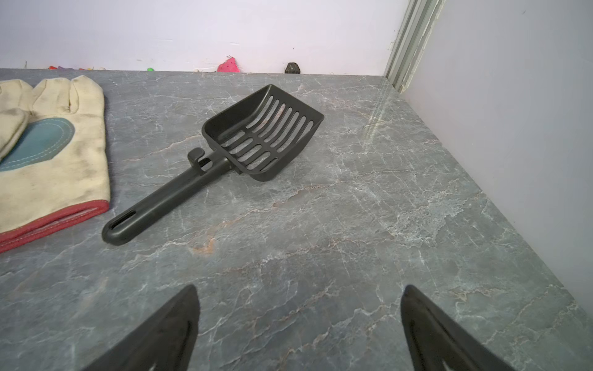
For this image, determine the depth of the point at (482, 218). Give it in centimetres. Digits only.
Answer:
21.7
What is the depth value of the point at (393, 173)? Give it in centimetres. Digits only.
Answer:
24.6
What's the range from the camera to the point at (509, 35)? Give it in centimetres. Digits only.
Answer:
25.9
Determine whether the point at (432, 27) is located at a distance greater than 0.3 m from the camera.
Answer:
yes
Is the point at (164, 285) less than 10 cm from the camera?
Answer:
no
